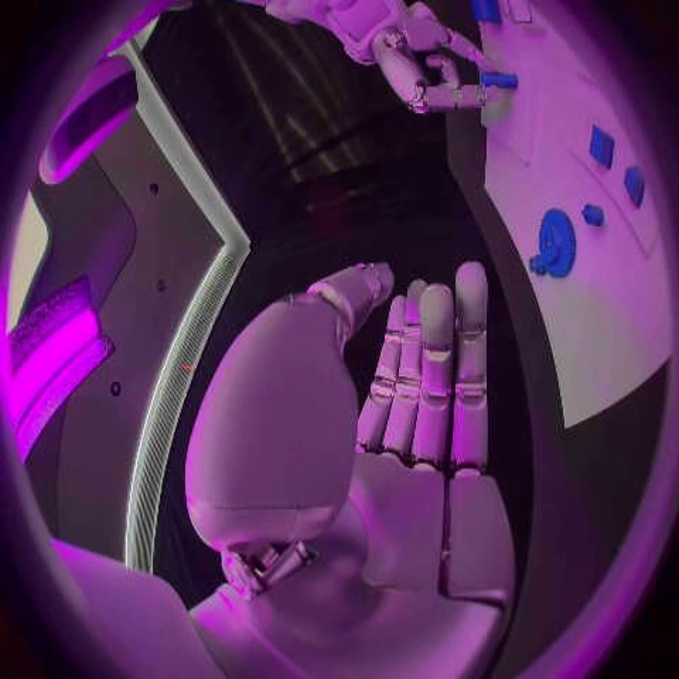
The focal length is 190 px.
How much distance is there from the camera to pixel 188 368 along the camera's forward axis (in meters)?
1.029

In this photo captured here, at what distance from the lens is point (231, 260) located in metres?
1.295

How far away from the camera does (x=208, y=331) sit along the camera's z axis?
1172 mm

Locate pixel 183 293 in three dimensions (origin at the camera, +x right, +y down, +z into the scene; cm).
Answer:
(-106.0, -23.4, 100.4)

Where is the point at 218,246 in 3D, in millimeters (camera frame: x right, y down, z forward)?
(-919, -542, 1194)

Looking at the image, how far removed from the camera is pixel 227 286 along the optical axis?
128.8cm

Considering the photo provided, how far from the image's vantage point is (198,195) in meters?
0.967

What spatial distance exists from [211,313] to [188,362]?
1.081ft

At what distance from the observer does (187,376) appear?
1.015 metres

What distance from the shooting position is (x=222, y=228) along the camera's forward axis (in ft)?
3.920

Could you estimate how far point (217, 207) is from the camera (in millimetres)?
1114

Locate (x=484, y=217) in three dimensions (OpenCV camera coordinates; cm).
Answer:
(31.0, -20.7, 30.9)

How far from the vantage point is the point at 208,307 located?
3.822 ft
